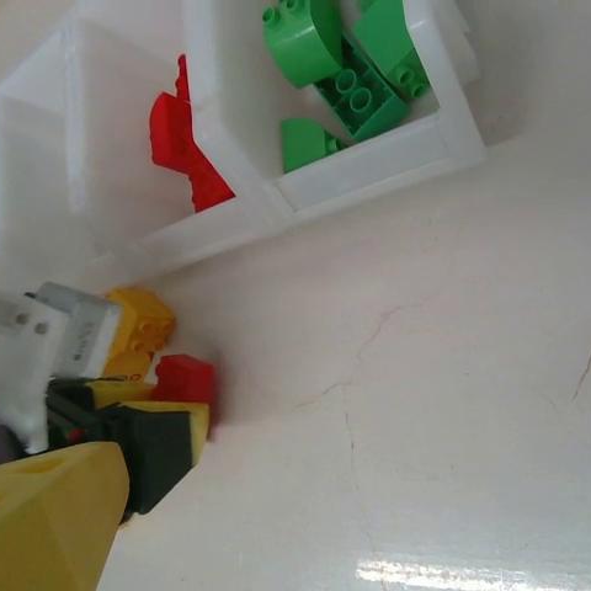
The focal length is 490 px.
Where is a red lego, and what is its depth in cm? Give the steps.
Location: (186, 378)
Edge pixels: (156, 372), (214, 391)
Size in pixels = sqrt((214 - 156)**2 + (391 - 372)**2) = 61 px
Real size ~ 4.0 cm
Distance from the camera = focal length * real size / size in pixels = 490 * 4.0 / 61 = 32.1 cm
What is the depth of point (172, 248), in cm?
31.1
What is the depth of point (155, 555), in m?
0.358
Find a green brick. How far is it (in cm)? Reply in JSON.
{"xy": [367, 105], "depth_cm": 25.3}
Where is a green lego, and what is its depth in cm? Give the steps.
Location: (302, 27)
Edge pixels: (267, 44), (340, 44)
Size in pixels = 340 - 267 = 73 px
Real size ~ 3.8 cm
Distance from the camera = focal length * real size / size in pixels = 490 * 3.8 / 73 = 25.5 cm
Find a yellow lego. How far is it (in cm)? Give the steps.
Location: (145, 329)
Edge pixels: (139, 289), (143, 351)
Size in pixels = sqrt((143 - 139)**2 + (351 - 289)**2) = 62 px
Real size ~ 4.7 cm
Distance from the camera = focal length * real size / size in pixels = 490 * 4.7 / 62 = 37.1 cm
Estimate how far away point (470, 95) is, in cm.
25.1
